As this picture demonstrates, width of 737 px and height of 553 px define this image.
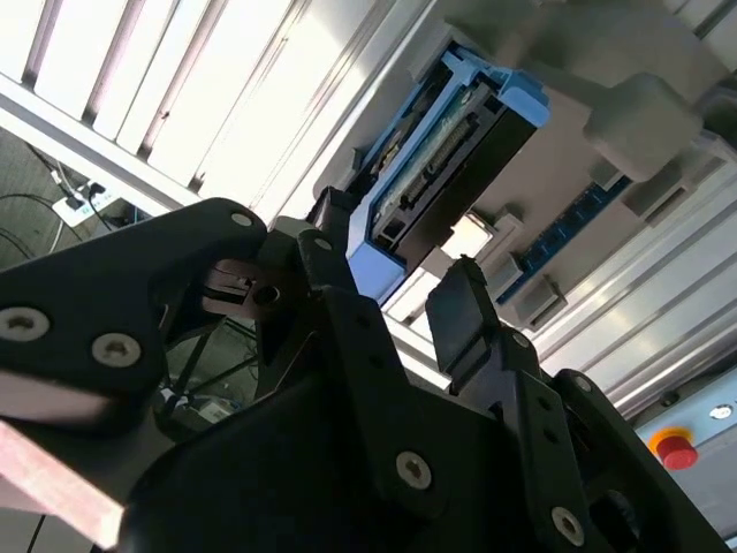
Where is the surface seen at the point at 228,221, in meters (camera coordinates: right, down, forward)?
(-0.031, -0.012, 0.101)

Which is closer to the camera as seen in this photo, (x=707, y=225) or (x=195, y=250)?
(x=195, y=250)

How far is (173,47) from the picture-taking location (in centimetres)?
28.4

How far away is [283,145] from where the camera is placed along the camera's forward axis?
315 millimetres

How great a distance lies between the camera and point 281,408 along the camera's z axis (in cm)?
7.1

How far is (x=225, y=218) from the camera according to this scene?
10.2cm

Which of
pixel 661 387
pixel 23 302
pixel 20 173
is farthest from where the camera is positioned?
pixel 20 173

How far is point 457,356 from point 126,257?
8.6cm

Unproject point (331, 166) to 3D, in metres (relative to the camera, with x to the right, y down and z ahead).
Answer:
(-0.024, -0.074, 0.315)

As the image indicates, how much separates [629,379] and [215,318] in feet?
1.408

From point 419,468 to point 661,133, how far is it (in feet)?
0.512

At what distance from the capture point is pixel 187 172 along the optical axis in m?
0.326

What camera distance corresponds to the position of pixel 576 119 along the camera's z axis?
11.37 inches

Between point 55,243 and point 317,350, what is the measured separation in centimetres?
151.8

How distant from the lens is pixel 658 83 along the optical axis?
153mm

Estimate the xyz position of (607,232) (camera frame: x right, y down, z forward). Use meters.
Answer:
(0.177, -0.031, 0.333)

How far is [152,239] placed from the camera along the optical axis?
0.282 feet

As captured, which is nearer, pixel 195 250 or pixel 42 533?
pixel 195 250

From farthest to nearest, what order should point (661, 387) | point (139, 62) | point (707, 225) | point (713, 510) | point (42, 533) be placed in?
point (42, 533), point (713, 510), point (661, 387), point (707, 225), point (139, 62)

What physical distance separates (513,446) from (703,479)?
1.633 ft

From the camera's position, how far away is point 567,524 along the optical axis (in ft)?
0.225

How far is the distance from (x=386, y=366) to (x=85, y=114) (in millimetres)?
325
